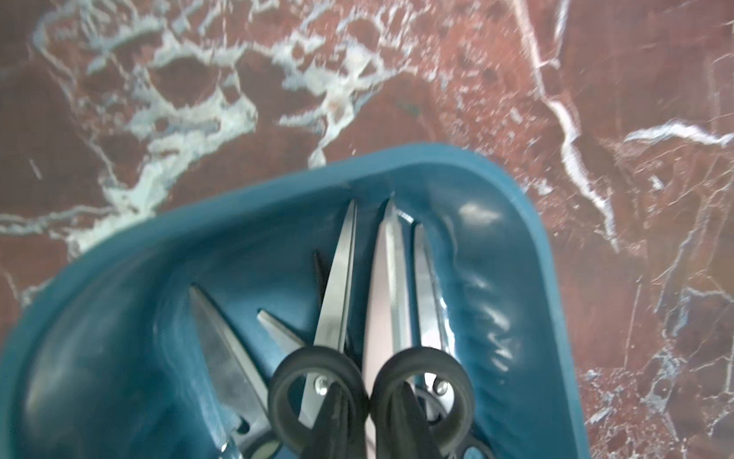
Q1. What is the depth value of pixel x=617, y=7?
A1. around 196 millimetres

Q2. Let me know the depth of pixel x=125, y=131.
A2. around 124 millimetres

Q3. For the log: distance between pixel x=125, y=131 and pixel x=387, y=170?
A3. around 116 millimetres

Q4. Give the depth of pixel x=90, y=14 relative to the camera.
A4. around 118 millimetres

